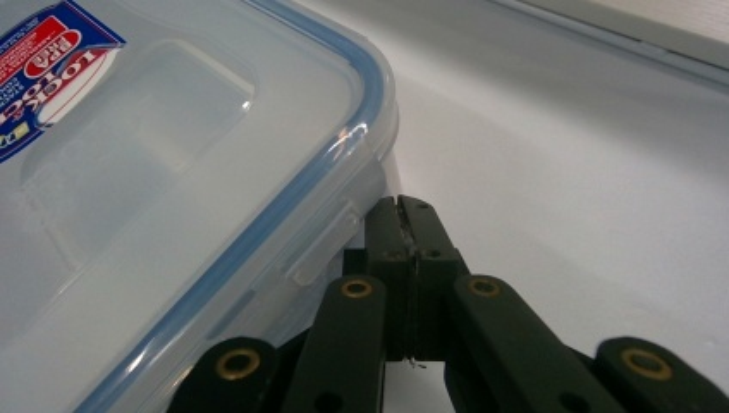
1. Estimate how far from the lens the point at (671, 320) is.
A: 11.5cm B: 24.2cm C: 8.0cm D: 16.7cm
A
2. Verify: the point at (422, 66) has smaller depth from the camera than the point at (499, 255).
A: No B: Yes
A
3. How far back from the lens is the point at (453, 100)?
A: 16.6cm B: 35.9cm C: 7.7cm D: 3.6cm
A
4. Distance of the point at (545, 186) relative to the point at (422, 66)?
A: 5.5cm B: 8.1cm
B
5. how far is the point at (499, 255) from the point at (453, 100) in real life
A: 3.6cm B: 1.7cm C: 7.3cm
C
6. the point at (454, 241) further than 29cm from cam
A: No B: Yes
A
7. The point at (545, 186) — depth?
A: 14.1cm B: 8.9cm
A
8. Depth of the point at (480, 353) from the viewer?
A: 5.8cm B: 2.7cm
A
